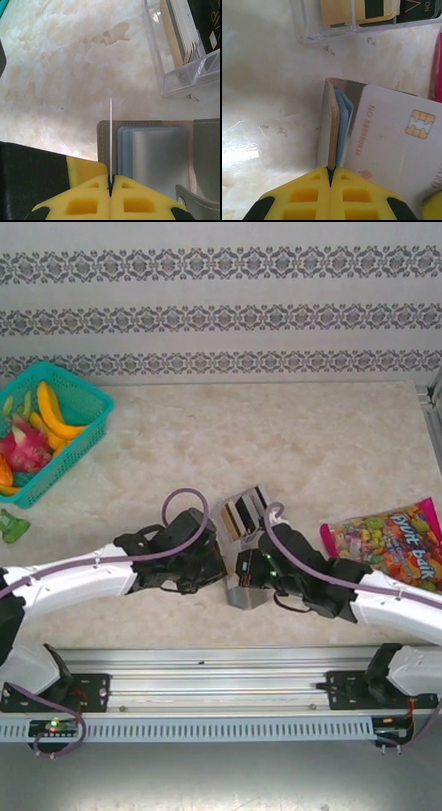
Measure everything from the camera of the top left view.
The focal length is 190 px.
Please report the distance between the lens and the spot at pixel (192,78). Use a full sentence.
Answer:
The range from the camera to the spot at pixel (192,78) is 6.8 in.
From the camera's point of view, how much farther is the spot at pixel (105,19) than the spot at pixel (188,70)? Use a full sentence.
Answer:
Along the depth axis, the spot at pixel (105,19) lies beyond the spot at pixel (188,70) by 4.3 in.
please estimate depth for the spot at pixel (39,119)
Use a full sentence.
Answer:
In camera coordinates, the spot at pixel (39,119) has a depth of 12.2 in.
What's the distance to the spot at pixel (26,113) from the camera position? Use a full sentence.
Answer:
The spot at pixel (26,113) lies at roughly 13.2 in from the camera.
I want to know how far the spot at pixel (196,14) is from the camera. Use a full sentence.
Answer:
Looking through the camera, the spot at pixel (196,14) is about 5.5 in away.
